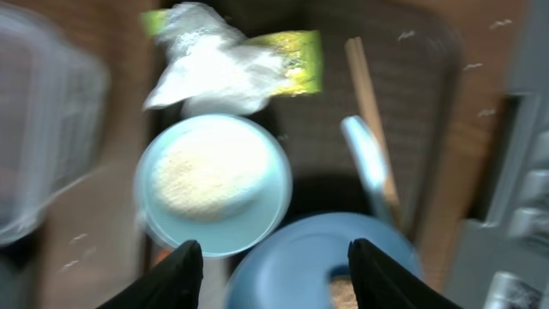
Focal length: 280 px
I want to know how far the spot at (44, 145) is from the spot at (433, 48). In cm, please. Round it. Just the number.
34
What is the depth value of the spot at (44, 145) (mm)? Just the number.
159
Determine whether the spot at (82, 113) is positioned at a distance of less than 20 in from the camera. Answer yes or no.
yes
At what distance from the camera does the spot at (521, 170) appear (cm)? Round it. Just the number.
28
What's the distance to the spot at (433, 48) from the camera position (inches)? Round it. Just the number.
11
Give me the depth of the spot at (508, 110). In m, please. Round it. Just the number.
0.32
